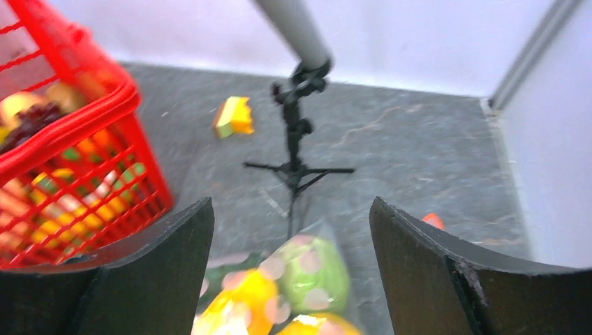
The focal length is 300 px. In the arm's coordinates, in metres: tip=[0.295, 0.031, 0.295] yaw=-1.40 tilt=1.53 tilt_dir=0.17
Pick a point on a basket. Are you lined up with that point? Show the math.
Basket: pixel (85, 193)
Spot straight below the gripper: (298, 297)
Gap right in the picture ≈ -0.238 m
Gap up in the picture ≈ 0.103 m
Picture right, in the arm's axes = (cos(yaw), sin(yaw)) = (cos(-1.40), sin(-1.40)) = (0.170, -0.985)
Picture up, in the arm's axes = (-sin(yaw), cos(yaw)) = (0.985, 0.170)
Move = gap right × picture right + gap up × picture up = -0.238 × (0.170, -0.985) + 0.103 × (0.985, 0.170) = (0.061, 0.252) m
Target = tip + move = (0.295, 0.031) + (0.061, 0.252) = (0.356, 0.283) m
Length of the move = √(0.061² + 0.252²) = 0.259 m
Lined up (within 0.02 m)? 0.259 ≥ 0.02, so no
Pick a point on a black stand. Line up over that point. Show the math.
Black stand: pixel (309, 83)
Spot straight below the gripper: (298, 297)
Gap right in the picture ≈ 0.016 m
Gap up in the picture ≈ 0.184 m
Picture right, in the arm's axes = (cos(yaw), sin(yaw)) = (cos(-1.40), sin(-1.40)) = (0.170, -0.985)
Picture up, in the arm's axes = (-sin(yaw), cos(yaw)) = (0.985, 0.170)
Move = gap right × picture right + gap up × picture up = 0.016 × (0.170, -0.985) + 0.184 × (0.985, 0.170) = (0.184, 0.016) m
Target = tip + move = (0.295, 0.031) + (0.184, 0.016) = (0.479, 0.047) m
Length of the move = √(0.184² + 0.016²) = 0.185 m
Already lined up (within 0.02 m)? 0.185 ≥ 0.02, so no
